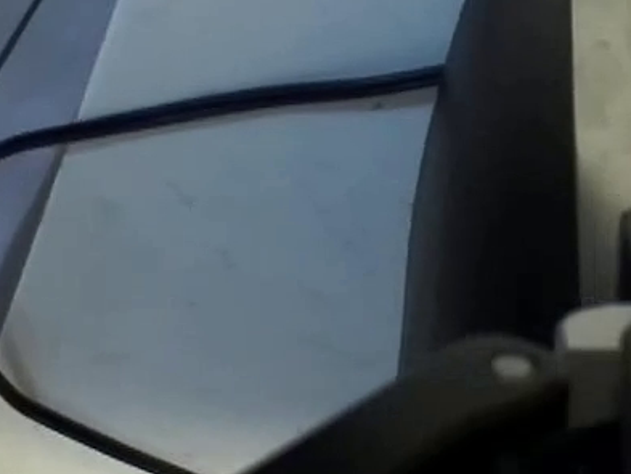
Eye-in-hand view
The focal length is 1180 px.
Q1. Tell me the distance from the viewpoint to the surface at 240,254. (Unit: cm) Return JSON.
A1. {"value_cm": 45.1}

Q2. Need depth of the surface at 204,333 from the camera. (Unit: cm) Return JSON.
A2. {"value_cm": 48.8}

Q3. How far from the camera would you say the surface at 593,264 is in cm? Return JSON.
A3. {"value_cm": 21.3}

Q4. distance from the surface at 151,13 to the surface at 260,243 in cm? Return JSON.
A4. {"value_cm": 10.4}

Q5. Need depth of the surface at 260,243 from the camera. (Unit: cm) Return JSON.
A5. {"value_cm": 44.4}

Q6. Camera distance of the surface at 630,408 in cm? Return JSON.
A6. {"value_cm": 10.9}

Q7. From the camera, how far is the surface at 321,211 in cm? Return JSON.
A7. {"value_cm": 42.6}

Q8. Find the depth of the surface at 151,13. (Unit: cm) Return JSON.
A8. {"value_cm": 37.7}

